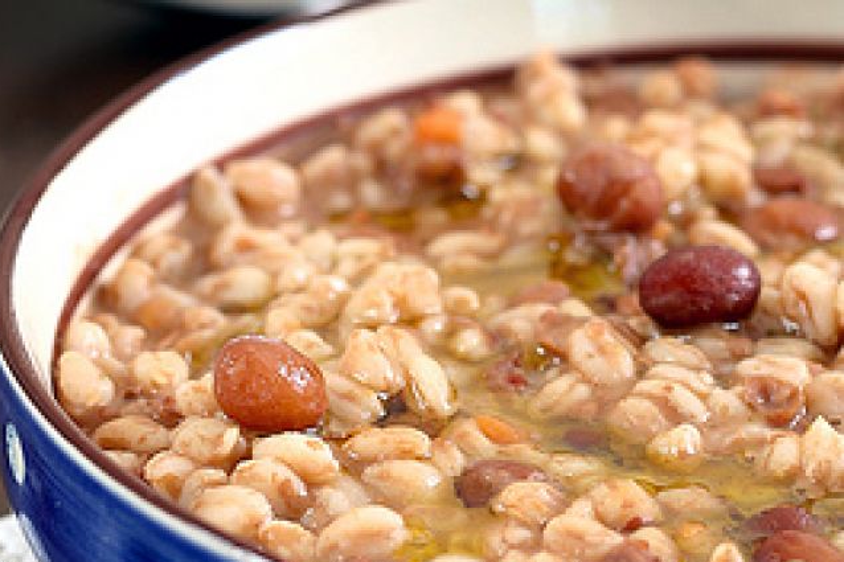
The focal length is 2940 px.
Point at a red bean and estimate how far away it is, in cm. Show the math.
Pixel: (699, 286)
Edges: (638, 292), (758, 281)
Apparent span = sqrt((758 - 638)**2 + (292 - 281)**2) = 121 px
Physical span ~ 1.4 cm
Distance from the camera = focal length * physical span / apparent span = 2940 * 1.4 / 121 = 34.0 cm
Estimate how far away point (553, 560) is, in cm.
29.4
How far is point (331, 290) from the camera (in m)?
0.35
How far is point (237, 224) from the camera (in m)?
0.37
